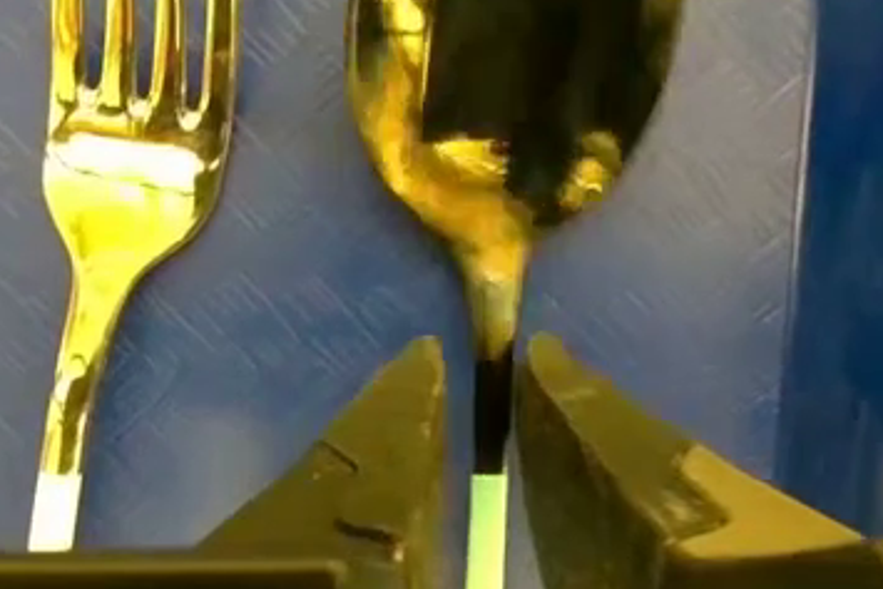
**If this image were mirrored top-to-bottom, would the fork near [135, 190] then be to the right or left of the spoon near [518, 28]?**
left

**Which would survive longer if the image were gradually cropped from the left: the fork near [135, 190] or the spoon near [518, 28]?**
the spoon

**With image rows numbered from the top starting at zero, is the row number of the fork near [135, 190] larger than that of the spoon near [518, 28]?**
yes

